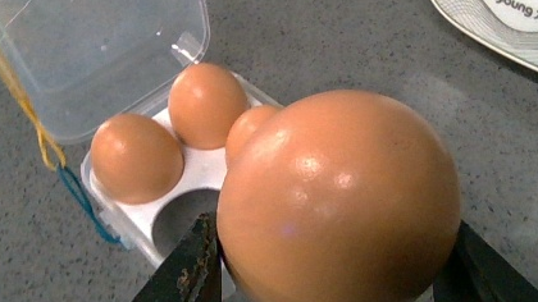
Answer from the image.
Query: is the egg located at <340, 213> over 4.2 inches wide
Result: nope
Query: Camera-to-egg located at <340, 213> range, in inches? Round it.
Result: 3 inches
